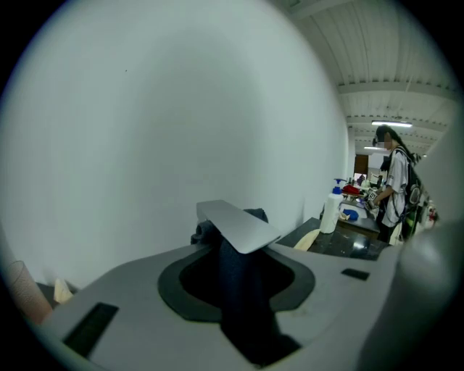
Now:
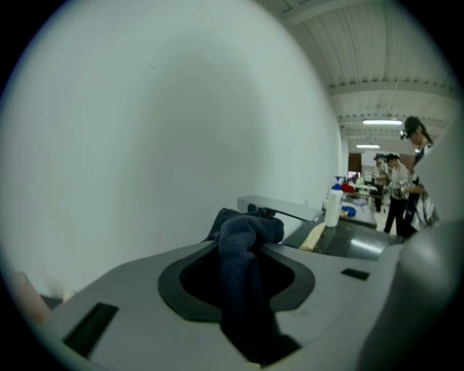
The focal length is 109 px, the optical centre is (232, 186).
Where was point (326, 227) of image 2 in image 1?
[321, 233]
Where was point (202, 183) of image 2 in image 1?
[168, 187]
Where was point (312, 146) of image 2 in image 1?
[312, 145]
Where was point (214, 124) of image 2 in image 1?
[182, 123]
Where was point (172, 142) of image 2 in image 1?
[136, 146]
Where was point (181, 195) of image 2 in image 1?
[146, 198]
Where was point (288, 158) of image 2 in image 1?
[280, 157]
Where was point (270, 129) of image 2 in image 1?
[256, 125]
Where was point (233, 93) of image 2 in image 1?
[208, 87]
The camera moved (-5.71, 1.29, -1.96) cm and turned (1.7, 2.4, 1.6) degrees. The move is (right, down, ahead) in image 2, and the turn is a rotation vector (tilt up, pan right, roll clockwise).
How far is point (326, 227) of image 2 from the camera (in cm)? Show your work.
In image 1: (321, 233)
Lens distortion: too large to triangulate
Depth by eye ~ 34.7 cm
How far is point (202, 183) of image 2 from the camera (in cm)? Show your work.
In image 1: (168, 187)
Lens distortion: too large to triangulate
Depth by eye ~ 16.9 cm
